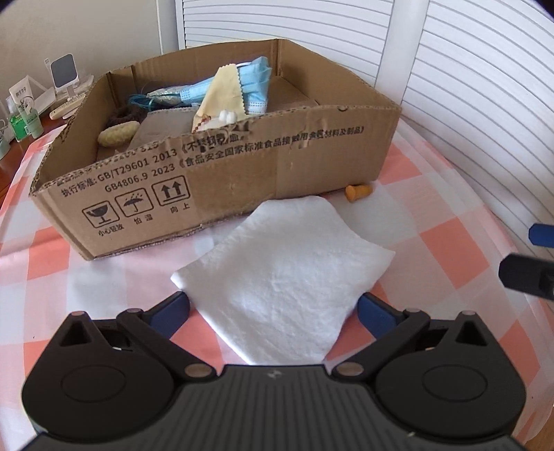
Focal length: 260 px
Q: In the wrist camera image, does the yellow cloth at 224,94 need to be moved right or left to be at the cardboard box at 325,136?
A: right
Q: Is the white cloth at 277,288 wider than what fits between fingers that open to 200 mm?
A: no
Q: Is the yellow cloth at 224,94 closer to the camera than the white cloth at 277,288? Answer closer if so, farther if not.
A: farther
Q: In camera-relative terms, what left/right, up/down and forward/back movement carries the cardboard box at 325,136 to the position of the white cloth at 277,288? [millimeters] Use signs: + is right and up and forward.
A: -30, -89, -11
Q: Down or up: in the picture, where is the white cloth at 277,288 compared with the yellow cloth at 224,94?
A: down
